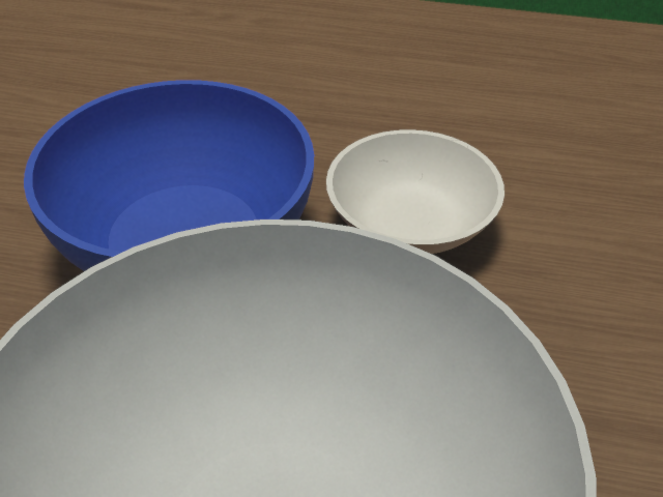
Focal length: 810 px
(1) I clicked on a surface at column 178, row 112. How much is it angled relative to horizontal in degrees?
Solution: Approx. 73°.
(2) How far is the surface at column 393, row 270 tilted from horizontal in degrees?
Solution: Approx. 81°.
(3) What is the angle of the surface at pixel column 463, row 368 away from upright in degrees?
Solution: Approx. 32°.
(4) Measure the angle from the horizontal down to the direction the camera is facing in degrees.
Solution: Approx. 45°.
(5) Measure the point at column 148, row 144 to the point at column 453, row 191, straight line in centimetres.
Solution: Approx. 16cm.
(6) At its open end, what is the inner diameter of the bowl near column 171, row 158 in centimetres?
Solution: Approx. 12cm.
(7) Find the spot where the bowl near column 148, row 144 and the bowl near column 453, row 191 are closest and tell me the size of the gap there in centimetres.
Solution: Approx. 1cm.
